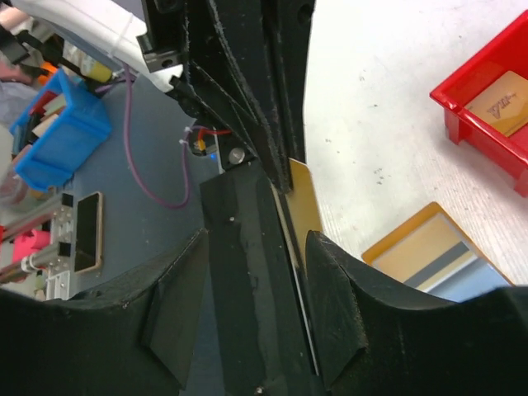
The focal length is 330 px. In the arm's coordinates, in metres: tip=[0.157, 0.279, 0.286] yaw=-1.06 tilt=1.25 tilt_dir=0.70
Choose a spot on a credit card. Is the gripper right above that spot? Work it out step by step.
Credit card: at (502, 102)
Going straight down, the gripper lands at: (376, 281)
Error right in the picture ~ 0.164 m
Error up in the picture ~ 0.188 m
Picture right, in the arm's axes = (cos(yaw), sin(yaw)) = (cos(-1.06), sin(-1.06)) = (0.489, -0.872)
Picture up, in the arm's axes = (-sin(yaw), cos(yaw)) = (0.872, 0.489)
Move = error right * picture right + error up * picture up = 0.164 * (0.489, -0.872) + 0.188 * (0.872, 0.489) = (0.244, -0.051) m
Target = tip + move = (0.157, 0.279) + (0.244, -0.051) = (0.401, 0.228) m
Distance to move = sqrt(0.244**2 + (-0.051)**2) = 0.249 m
Lined up (within 0.02 m)? 0.249 >= 0.02, so no
